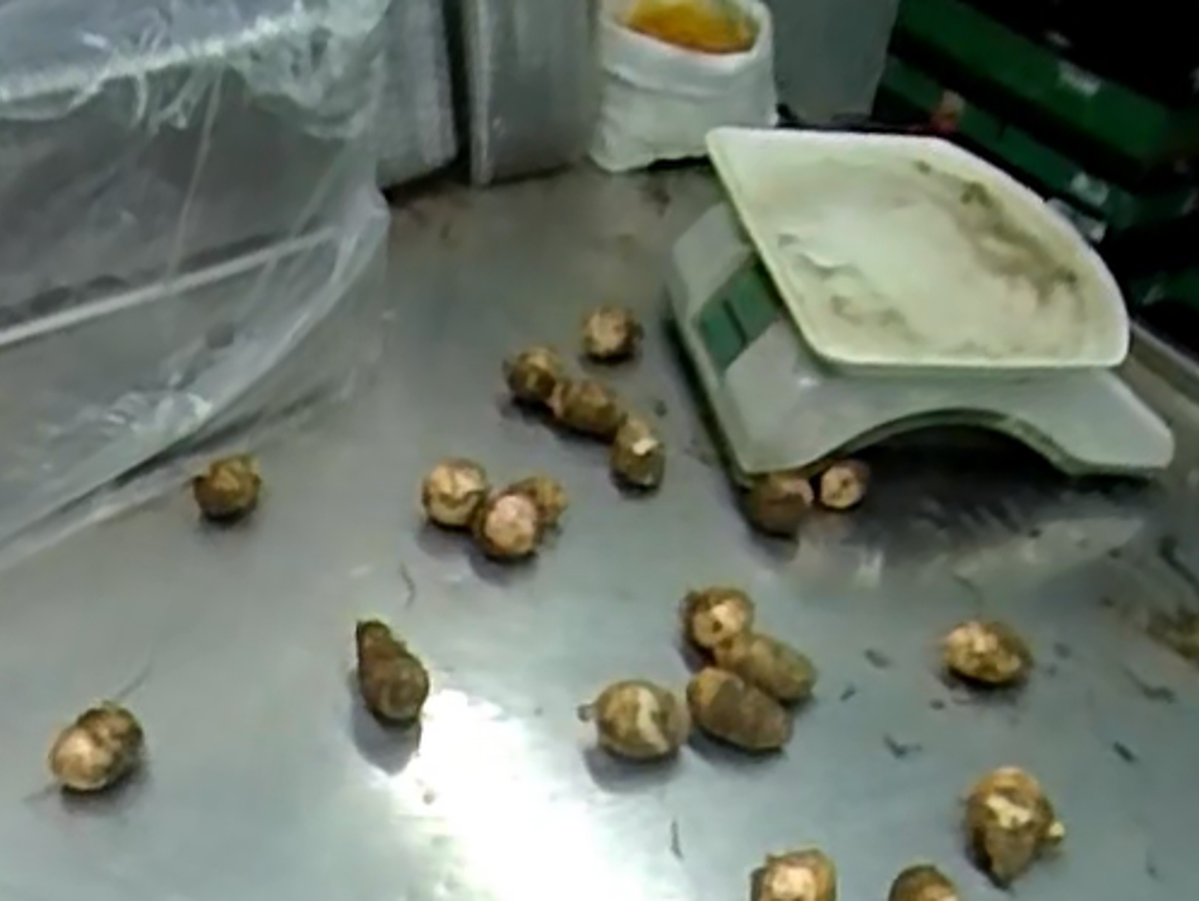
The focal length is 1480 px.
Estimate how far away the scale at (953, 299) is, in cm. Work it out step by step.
Endpoints: (669, 299), (1123, 299)
Actual size ~ 30.6 cm
Size in pixels = 1123 - 669 = 454 px
Distance = focal length * actual size / size in pixels = 1480 * 30.6 / 454 = 99.8 cm
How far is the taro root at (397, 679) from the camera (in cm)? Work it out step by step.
Endpoints: (386, 624), (387, 725)
Actual size ~ 5.2 cm
Size in pixels = sqrt((387 - 386)**2 + (725 - 624)**2) = 101 px
Distance = focal length * actual size / size in pixels = 1480 * 5.2 / 101 = 76.2 cm
